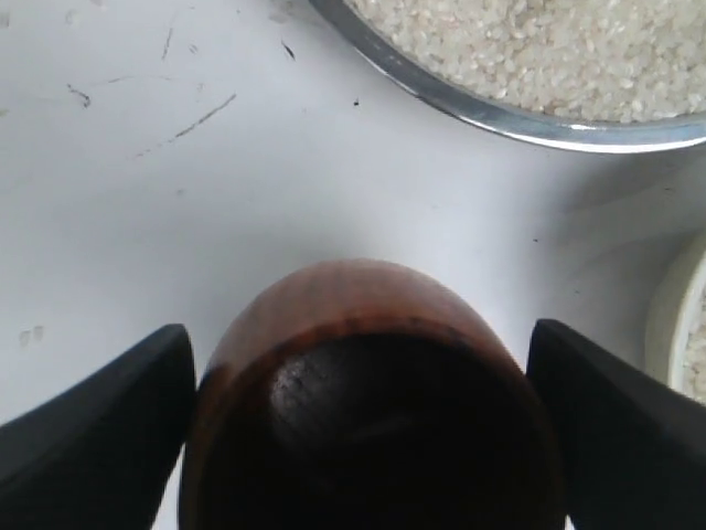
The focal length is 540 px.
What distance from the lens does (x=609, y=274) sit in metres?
0.19

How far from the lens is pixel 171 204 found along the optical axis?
185mm

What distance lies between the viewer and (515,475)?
113mm

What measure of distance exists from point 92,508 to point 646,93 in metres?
0.17

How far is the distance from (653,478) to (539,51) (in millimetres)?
124

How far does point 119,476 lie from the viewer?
8.7 cm

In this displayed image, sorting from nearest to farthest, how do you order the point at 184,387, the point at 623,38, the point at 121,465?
the point at 121,465 < the point at 184,387 < the point at 623,38

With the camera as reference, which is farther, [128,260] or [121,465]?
[128,260]

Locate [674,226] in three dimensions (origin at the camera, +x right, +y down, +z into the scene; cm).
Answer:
(11.4, -0.6, 19.4)

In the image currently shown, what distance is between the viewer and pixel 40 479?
2.65 inches

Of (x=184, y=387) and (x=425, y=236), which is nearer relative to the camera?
(x=184, y=387)

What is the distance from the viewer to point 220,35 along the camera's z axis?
18.3 centimetres

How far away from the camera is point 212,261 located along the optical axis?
7.34 inches

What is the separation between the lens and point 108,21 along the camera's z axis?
18.1cm

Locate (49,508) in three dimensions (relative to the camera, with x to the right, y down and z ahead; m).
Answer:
(-0.039, 0.034, 0.069)

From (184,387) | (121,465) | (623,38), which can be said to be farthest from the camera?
(623,38)

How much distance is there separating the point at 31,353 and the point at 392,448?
12.8 cm

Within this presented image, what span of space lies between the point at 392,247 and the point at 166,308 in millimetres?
80

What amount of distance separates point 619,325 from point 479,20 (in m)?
0.12

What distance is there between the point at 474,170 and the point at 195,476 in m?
0.14

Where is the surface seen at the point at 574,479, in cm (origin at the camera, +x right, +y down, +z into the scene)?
(4.1, 4.4, 10.1)

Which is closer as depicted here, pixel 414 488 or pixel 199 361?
pixel 414 488

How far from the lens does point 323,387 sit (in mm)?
138
